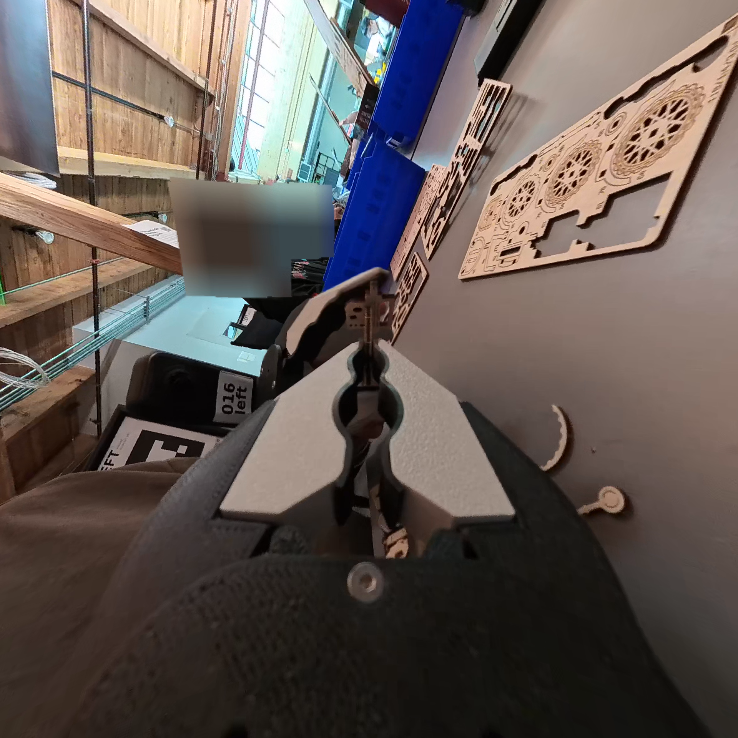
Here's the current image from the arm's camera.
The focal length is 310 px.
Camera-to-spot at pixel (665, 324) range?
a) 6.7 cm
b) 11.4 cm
b) 11.4 cm
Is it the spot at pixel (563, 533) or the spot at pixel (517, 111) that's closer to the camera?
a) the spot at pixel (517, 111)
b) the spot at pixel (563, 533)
b) the spot at pixel (563, 533)
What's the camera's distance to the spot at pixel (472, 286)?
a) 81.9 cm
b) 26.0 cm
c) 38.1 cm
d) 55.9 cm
b) 26.0 cm
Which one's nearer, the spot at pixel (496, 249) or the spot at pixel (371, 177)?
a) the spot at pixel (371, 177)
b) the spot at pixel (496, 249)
b) the spot at pixel (496, 249)
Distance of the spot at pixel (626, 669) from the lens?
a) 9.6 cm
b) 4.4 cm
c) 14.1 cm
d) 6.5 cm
b) 4.4 cm
